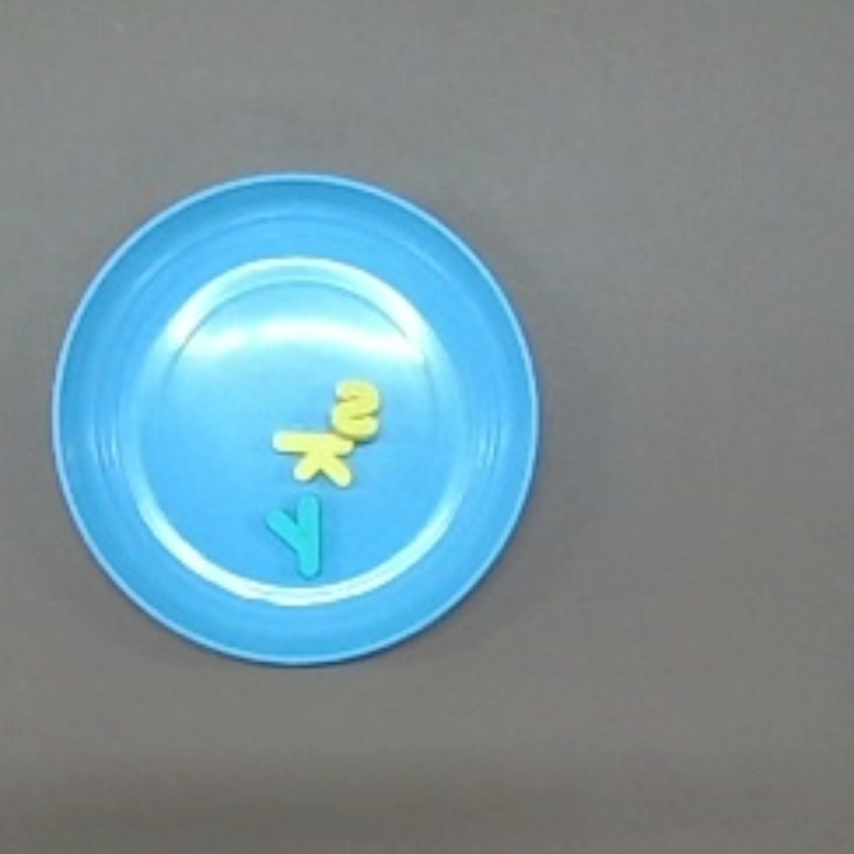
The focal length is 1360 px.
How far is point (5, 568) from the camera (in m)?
0.58
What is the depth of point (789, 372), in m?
0.58
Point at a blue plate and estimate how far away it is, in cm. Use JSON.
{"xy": [292, 376], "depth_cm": 56.6}
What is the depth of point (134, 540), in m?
0.57
